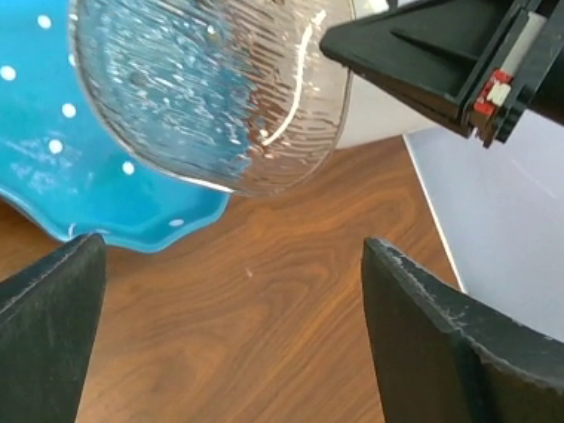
(1) Tell me: does a rightward step of the gripper take it toward the blue plate located at (x=33, y=140)?
Solution: No
(2) would the gripper's fingertips end up beyond the blue plate located at (x=33, y=140) after going 5 centimetres forward?
Solution: No
